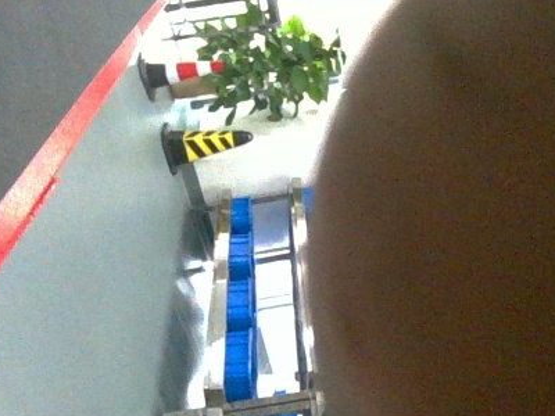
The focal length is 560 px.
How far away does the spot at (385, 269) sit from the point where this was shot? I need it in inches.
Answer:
Around 2.7 in.
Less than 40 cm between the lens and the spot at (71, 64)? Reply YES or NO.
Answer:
NO.
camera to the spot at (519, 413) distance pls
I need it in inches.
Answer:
Around 2.2 in.
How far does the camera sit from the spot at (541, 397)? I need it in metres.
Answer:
Around 0.056 m.
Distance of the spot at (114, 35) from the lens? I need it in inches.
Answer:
Around 29.7 in.
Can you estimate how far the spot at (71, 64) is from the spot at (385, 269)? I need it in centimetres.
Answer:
Around 59.2 cm.
